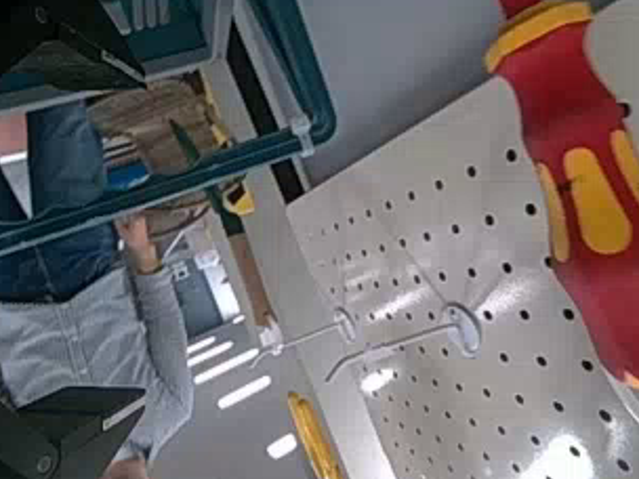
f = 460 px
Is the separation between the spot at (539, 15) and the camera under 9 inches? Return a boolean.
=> True
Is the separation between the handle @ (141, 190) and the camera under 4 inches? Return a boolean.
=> False
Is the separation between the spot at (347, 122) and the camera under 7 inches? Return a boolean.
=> False
